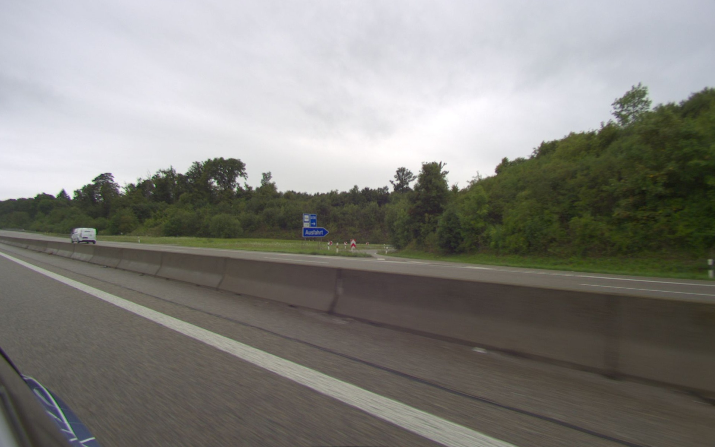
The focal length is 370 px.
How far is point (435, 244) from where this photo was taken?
38.7 m

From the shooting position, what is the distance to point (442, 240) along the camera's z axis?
35849mm

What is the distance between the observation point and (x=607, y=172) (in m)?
27.0

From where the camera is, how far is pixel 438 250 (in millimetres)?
36547

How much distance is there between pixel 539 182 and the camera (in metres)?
31.7

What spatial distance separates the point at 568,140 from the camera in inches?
1479

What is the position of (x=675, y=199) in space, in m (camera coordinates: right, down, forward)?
(19.83, -1.34, 22.79)

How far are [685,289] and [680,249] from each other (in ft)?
43.1

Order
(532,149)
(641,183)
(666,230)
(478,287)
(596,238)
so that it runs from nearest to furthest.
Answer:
(478,287) < (666,230) < (641,183) < (596,238) < (532,149)

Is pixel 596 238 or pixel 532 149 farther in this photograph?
pixel 532 149

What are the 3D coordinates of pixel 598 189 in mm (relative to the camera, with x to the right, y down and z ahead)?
(18424, -2341, 27715)

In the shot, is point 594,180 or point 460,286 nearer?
point 460,286

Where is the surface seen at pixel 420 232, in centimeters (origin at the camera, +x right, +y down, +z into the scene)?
(902, 131, 4864)

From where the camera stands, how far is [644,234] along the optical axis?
2270 centimetres

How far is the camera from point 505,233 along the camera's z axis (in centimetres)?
3141

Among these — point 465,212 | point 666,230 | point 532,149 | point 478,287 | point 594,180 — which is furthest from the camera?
point 532,149

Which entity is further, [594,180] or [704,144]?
[594,180]

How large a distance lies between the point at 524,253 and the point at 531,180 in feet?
31.3

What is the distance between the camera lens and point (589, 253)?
2495 cm

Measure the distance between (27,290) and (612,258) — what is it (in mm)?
28713

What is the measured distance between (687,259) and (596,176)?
9576 mm

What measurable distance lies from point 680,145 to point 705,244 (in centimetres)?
569

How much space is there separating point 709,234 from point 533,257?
9.72 m
